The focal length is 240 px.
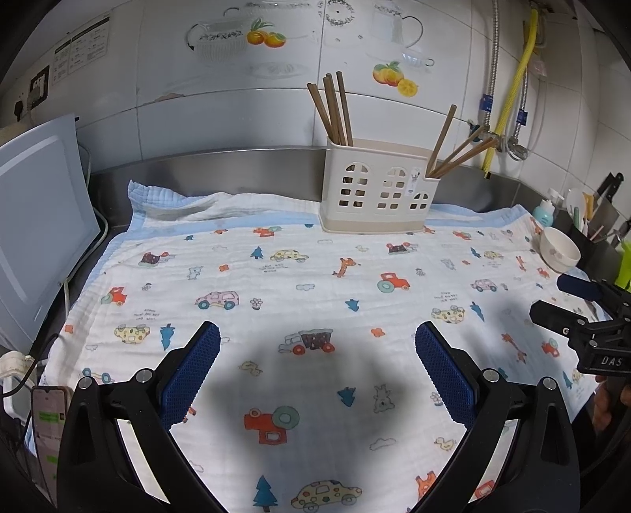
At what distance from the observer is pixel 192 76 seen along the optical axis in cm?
28.4

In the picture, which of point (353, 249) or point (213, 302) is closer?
point (213, 302)

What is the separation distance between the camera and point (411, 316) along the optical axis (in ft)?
0.855

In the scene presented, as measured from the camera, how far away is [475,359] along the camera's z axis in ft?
0.692

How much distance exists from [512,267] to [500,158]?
1.142ft

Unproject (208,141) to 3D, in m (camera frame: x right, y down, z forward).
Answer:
(-0.192, -0.202, 0.366)

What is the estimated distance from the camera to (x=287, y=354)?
0.699ft

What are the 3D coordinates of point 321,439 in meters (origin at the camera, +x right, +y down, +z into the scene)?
(0.003, 0.144, 0.151)

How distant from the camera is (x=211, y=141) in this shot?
367 millimetres

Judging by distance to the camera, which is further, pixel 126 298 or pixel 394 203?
pixel 394 203

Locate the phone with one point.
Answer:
(47, 425)

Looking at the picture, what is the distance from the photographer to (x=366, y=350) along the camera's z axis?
8.79 inches

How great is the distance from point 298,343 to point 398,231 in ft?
0.899

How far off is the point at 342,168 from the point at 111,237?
1.451 ft

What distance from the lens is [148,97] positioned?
28.0 centimetres

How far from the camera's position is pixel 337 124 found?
0.924 feet

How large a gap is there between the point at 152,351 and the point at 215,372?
0.075 meters

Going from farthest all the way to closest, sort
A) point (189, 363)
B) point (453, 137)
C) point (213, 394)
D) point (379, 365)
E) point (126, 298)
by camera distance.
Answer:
point (453, 137) > point (126, 298) > point (379, 365) > point (213, 394) > point (189, 363)
